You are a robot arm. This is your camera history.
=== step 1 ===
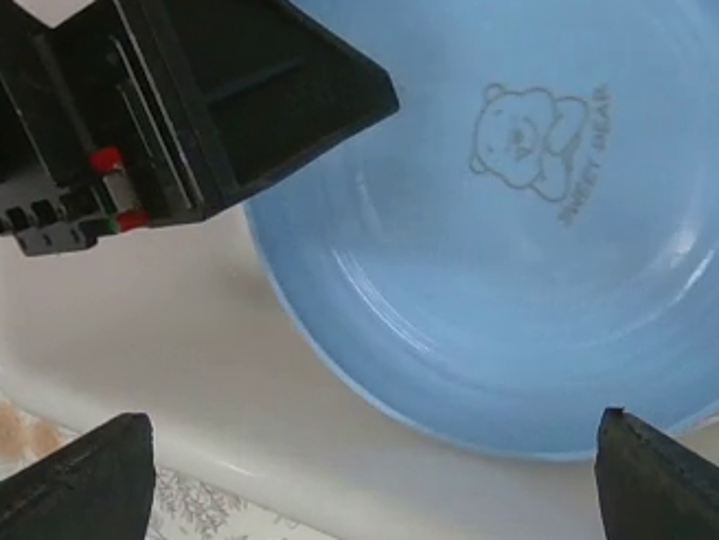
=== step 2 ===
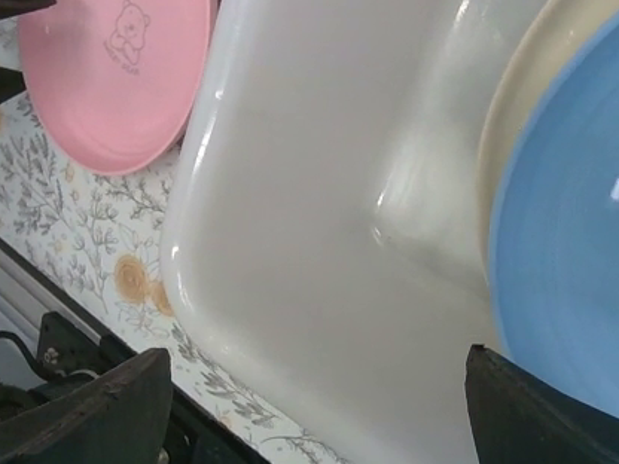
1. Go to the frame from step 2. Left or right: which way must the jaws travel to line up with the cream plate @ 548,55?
right
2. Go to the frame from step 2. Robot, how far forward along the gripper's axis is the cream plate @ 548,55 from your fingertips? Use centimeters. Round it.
11 cm
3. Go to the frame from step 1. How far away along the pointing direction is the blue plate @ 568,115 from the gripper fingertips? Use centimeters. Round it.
14 cm
